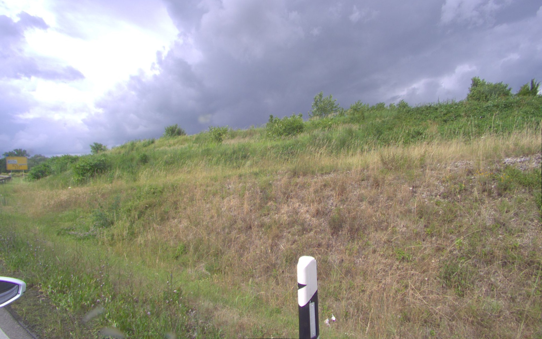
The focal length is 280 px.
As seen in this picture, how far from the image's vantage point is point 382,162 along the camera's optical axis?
24.6ft

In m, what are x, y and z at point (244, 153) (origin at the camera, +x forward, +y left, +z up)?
(16.51, 1.61, 1.20)

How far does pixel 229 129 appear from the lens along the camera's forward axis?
26.5 metres

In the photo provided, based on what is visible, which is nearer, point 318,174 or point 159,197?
point 318,174

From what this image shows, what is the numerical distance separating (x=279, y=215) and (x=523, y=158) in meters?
5.23

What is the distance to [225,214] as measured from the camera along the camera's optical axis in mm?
7409

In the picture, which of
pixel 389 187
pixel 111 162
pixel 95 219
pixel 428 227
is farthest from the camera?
pixel 111 162

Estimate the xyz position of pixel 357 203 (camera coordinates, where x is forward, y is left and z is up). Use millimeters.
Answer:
(5984, -1856, -590)

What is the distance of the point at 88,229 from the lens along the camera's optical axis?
8684mm

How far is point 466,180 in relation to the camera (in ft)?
18.3

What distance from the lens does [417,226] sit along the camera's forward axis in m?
4.95

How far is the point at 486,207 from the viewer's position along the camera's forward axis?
191 inches

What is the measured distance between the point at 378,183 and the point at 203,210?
475 centimetres

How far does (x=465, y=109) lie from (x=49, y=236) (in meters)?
21.9

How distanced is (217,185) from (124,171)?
16408 mm

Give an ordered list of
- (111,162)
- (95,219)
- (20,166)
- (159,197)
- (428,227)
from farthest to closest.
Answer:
(20,166) > (111,162) > (159,197) > (95,219) > (428,227)

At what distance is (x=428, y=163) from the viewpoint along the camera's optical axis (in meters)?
6.69

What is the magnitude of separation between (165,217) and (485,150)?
875cm

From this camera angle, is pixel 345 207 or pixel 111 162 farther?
pixel 111 162

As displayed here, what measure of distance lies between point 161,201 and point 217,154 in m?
9.78

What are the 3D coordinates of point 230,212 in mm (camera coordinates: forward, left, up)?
(7427, 1096, -960)

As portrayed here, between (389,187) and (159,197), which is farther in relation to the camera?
(159,197)

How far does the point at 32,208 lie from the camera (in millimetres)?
12095
